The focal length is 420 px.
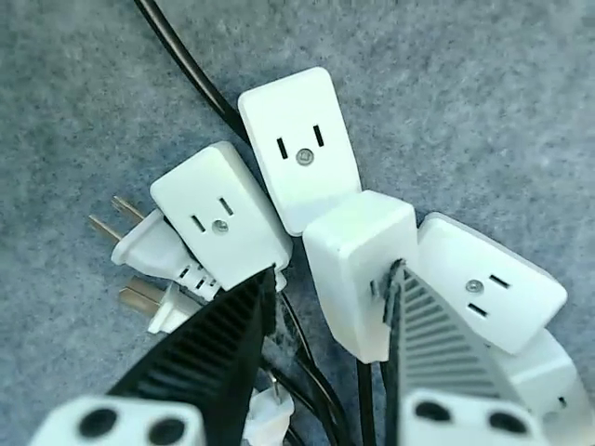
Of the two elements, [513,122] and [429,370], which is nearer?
[429,370]

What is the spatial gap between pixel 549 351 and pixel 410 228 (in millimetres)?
82

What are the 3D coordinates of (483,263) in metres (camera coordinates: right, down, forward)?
(0.066, 0.013, 0.150)

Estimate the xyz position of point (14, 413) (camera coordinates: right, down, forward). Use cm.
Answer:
(-13.2, 8.7, 19.5)

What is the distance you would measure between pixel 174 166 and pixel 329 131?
0.221 ft

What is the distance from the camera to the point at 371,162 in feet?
0.55

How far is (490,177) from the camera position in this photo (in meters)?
0.17

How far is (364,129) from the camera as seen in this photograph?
0.17 m

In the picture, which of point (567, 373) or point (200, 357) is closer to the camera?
point (200, 357)

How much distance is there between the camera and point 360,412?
185 millimetres

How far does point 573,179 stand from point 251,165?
0.418 feet

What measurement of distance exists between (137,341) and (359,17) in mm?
162

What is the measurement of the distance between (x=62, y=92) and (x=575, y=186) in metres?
0.20

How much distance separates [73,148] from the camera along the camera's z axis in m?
0.17

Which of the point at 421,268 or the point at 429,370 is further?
the point at 421,268

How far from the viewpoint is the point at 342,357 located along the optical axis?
0.603 feet

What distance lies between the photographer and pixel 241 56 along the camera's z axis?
6.36 inches

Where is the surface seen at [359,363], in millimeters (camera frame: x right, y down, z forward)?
(27, 59, 180)

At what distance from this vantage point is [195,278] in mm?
165

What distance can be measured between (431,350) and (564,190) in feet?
0.38

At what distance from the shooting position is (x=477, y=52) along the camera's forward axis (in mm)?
158
